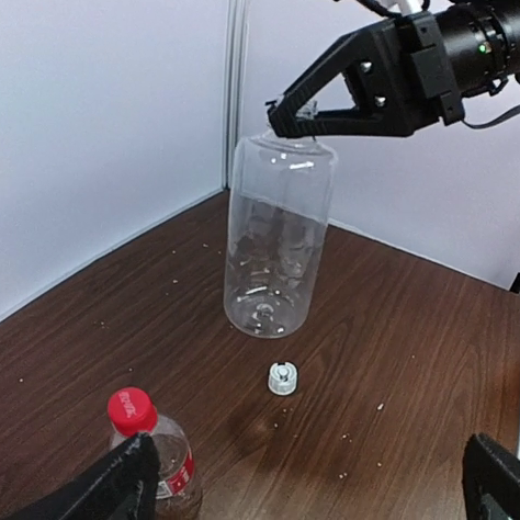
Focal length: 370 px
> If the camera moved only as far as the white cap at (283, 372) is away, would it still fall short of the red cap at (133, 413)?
no
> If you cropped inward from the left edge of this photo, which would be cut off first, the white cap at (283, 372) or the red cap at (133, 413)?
the red cap
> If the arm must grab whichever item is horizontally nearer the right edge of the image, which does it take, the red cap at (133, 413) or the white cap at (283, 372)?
the white cap
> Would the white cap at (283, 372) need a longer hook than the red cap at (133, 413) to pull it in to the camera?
yes
